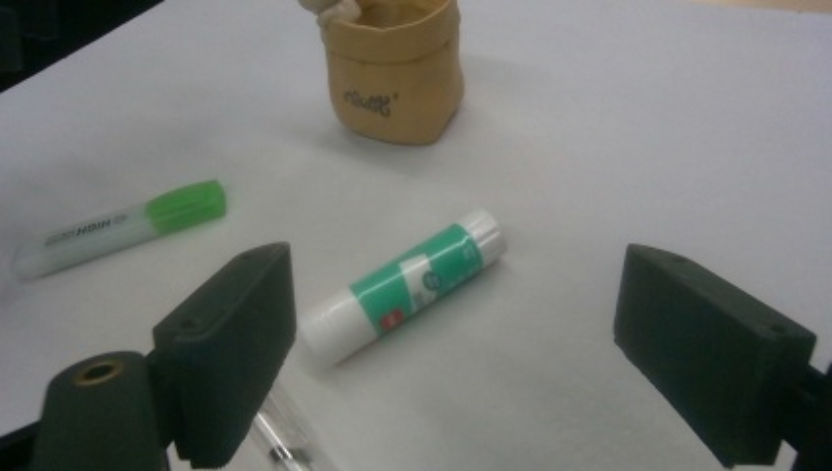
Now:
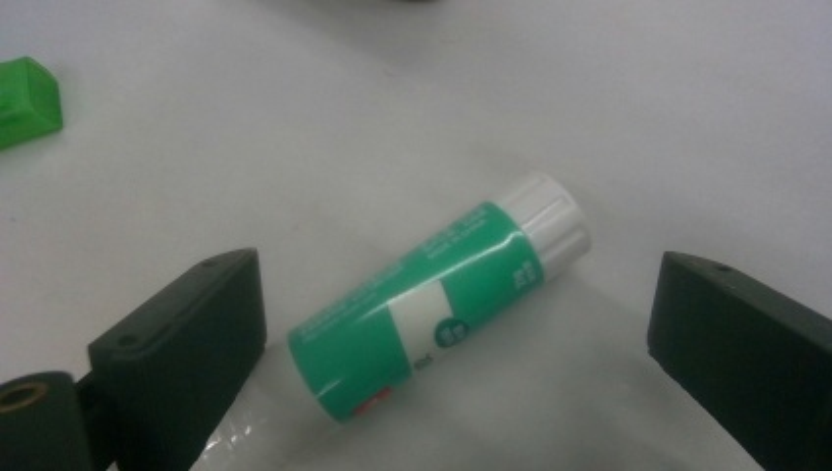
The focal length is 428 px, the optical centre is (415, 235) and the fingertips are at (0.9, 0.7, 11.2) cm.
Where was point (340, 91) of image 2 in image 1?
[377, 188]
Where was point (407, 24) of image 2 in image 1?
[416, 156]
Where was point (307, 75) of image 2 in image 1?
[359, 182]
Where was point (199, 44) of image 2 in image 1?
[302, 170]
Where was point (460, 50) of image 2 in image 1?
[445, 166]
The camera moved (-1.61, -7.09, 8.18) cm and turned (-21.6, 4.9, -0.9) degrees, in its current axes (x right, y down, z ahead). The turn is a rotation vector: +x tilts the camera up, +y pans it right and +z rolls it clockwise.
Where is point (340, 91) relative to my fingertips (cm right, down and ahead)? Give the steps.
In image 1: (377, 188)
Lens distortion: small
Corrected for the turn = (377, 188) rotated by (21.6, -4.9, 0.9) degrees = (334, 6)
Disparity in y = 6 - 91 = -85 px
Pixels from centre = 6 - 235 = -229 px
Depth = (focal length × move down - pixels from centre × move ahead) / disparity = (428 × (-7.09) - (-229) × 8.18) / (-85) = (-3034.52 - (-1873.22)) / (-85) = -1161.3 / (-85) = 13.7 cm
Right of the camera = (x - centre x) × depth / focal length = (340 - 415) × 13.7 / 428 = -2.4 cm
Down from the camera = (y - centre y) × depth / focal length = (91 - 235) × 13.7 / 428 = -4.6 cm
From the fingertips = (right, down, depth) - fingertips = (-2.4, -4.6, 13.7) - (0.9, 0.7, 11.2) = (-3.3, -5.3, 2.5) cm
Between the fingers? no
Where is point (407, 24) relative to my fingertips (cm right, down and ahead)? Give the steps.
In image 1: (416, 156)
Lens distortion: small
Corrected for the turn = (416, 156) rotated by (21.6, -4.9, 0.9) degrees = (379, -34)
Disparity in y = -34 - 24 = -58 px
Pixels from centre = -34 - 235 = -269 px
Depth = (focal length × move down - pixels from centre × move ahead) / disparity = (428 × (-7.09) - (-269) × 8.18) / (-58) = (-3034.52 - (-2200.42)) / (-58) = -834.1 / (-58) = 14.4 cm
Right of the camera = (x - centre x) × depth / focal length = (407 - 415) × 14.4 / 428 = -0.3 cm
Down from the camera = (y - centre y) × depth / focal length = (24 - 235) × 14.4 / 428 = -7.1 cm
From the fingertips = (right, down, depth) - fingertips = (-0.3, -7.1, 14.4) - (0.9, 0.7, 11.2) = (-1.2, -7.8, 3.2) cm
Between the fingers? no
